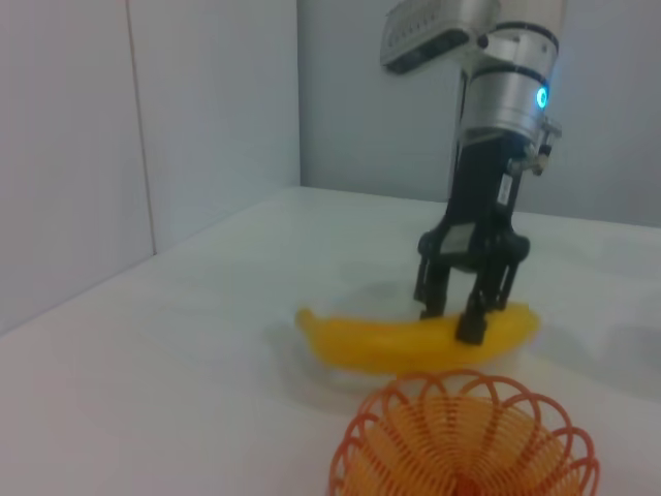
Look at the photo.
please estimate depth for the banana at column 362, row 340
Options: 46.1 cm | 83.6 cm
46.1 cm
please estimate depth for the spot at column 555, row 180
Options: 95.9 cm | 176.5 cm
95.9 cm
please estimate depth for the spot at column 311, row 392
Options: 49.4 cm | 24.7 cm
49.4 cm
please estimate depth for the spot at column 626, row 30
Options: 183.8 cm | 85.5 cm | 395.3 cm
85.5 cm
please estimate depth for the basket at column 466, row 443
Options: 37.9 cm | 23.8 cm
37.9 cm
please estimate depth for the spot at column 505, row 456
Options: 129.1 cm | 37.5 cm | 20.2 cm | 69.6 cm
37.5 cm
